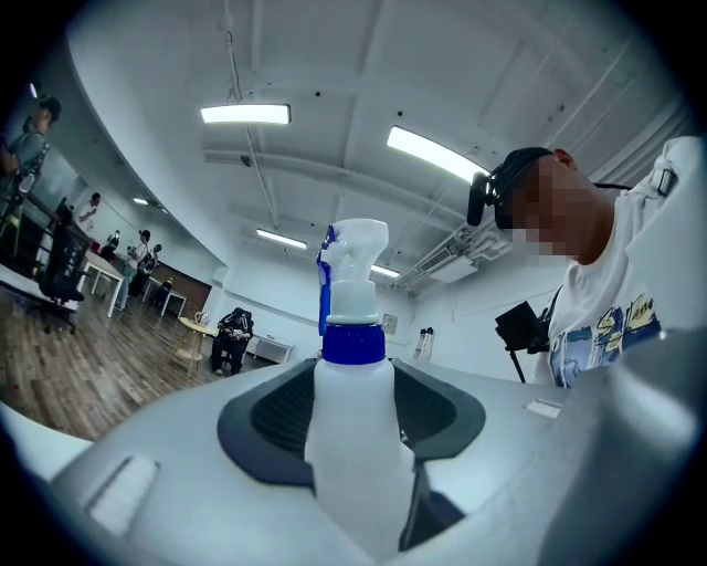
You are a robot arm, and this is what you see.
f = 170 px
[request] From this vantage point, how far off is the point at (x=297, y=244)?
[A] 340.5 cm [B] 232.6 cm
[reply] A
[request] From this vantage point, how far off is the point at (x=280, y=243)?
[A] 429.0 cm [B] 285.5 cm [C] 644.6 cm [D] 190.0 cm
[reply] A
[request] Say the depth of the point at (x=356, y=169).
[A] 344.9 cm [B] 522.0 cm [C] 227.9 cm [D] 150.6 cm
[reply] C
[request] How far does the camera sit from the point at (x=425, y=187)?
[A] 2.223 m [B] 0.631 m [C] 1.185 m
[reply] A
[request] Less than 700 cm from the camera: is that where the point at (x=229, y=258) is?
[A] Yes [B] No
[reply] A
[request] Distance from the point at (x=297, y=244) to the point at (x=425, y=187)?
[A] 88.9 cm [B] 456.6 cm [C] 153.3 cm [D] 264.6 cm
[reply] D
